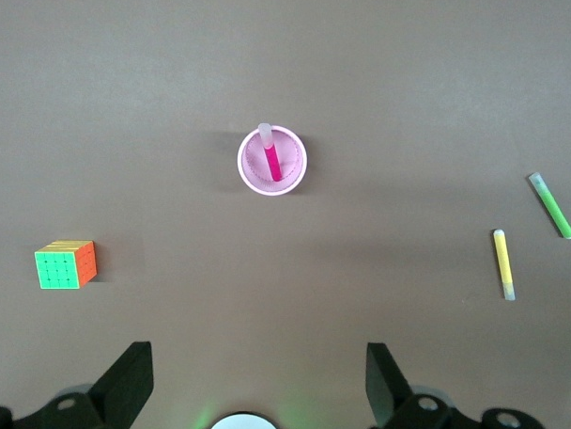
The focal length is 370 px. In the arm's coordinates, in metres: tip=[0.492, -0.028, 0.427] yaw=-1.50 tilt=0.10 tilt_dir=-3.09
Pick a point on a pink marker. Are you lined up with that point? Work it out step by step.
Pink marker: pixel (264, 128)
Spot straight below the gripper: (276, 214)
Error right in the picture ≈ -0.010 m
Error up in the picture ≈ 0.127 m
Picture right, in the arm's axes = (cos(yaw), sin(yaw)) = (cos(-1.50), sin(-1.50)) = (0.071, -0.997)
Picture up, in the arm's axes = (-sin(yaw), cos(yaw)) = (0.997, 0.071)
Move = error right · picture right + error up · picture up = -0.010 · (0.071, -0.997) + 0.127 · (0.997, 0.071) = (0.126, 0.019) m
New position = tip + move = (0.492, -0.028) + (0.126, 0.019) = (0.618, -0.009) m
Length of the move = √(0.126² + 0.019²) = 0.127 m
Lined up (within 0.02 m)? 0.127 ≥ 0.02, so no
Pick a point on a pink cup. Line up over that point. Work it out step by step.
Pink cup: pixel (266, 187)
Spot straight below the gripper: (276, 214)
Error right in the picture ≈ -0.011 m
Error up in the picture ≈ 0.050 m
Picture right, in the arm's axes = (cos(yaw), sin(yaw)) = (cos(-1.50), sin(-1.50)) = (0.071, -0.997)
Picture up, in the arm's axes = (-sin(yaw), cos(yaw)) = (0.997, 0.071)
Move = error right · picture right + error up · picture up = -0.011 · (0.071, -0.997) + 0.050 · (0.997, 0.071) = (0.049, 0.015) m
New position = tip + move = (0.492, -0.028) + (0.049, 0.015) = (0.541, -0.013) m
Length of the move = √(0.049² + 0.015²) = 0.051 m
Lined up already (within 0.02 m)? 0.051 ≥ 0.02, so no
